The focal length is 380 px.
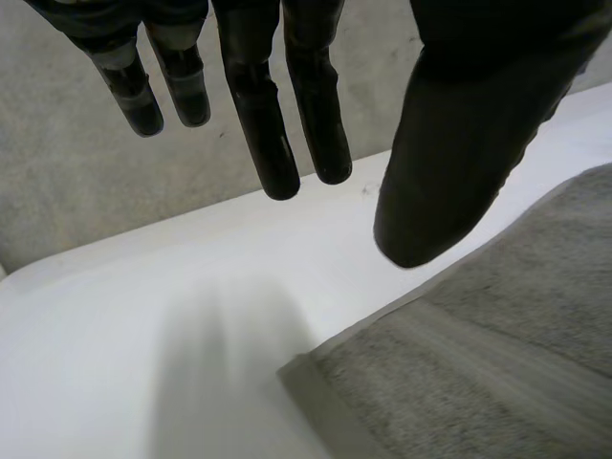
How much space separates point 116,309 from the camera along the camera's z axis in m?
0.351

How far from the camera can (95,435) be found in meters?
0.207

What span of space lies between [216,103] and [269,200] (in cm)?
16.4

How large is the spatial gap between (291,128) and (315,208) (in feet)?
0.610

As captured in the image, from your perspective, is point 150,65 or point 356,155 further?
point 356,155

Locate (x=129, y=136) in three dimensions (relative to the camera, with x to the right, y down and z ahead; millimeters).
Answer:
(-256, -139, 539)

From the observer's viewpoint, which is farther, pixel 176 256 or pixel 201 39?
pixel 201 39

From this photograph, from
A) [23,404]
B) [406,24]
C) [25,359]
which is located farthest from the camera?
[406,24]

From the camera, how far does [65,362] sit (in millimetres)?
284

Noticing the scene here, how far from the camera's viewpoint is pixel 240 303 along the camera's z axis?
1.025 feet

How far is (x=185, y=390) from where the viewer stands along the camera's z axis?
0.742 ft

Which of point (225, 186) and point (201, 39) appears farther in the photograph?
point (225, 186)

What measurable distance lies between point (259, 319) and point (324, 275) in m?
0.071

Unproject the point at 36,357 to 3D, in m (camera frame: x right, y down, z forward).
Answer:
(-0.220, 0.102, 0.303)

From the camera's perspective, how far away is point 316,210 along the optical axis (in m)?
0.475

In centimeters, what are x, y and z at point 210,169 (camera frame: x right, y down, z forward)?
(-15.0, -9.9, 58.7)

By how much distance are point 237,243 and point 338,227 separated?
0.392 feet

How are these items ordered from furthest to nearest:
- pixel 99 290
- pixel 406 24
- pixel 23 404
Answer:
pixel 406 24 > pixel 99 290 > pixel 23 404

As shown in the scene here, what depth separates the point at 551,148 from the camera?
1.621 feet

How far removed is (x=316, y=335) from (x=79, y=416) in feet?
0.499

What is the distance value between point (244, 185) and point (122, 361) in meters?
0.380

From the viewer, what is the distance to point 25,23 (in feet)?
1.530

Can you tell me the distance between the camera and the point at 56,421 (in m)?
0.227
